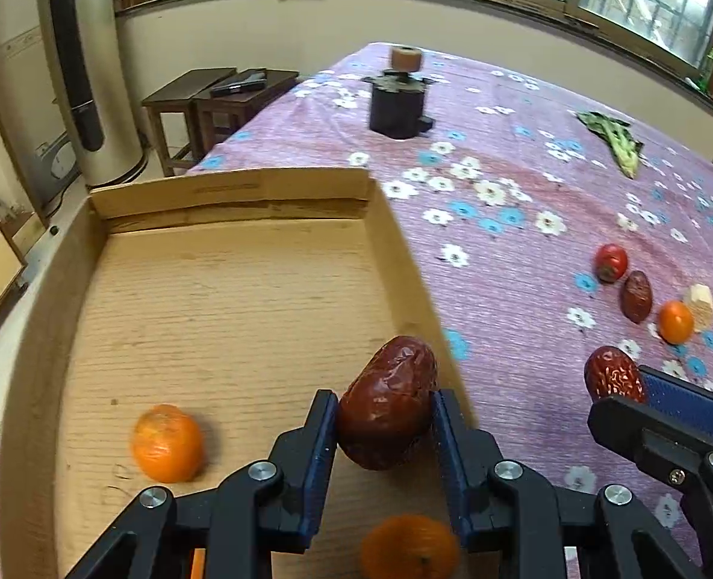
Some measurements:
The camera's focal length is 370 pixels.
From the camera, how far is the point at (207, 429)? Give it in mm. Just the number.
153
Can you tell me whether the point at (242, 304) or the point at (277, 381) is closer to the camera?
point at (277, 381)
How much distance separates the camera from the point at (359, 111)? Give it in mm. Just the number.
389
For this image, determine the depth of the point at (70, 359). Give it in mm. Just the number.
162
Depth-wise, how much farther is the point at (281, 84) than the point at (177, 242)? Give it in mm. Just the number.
990
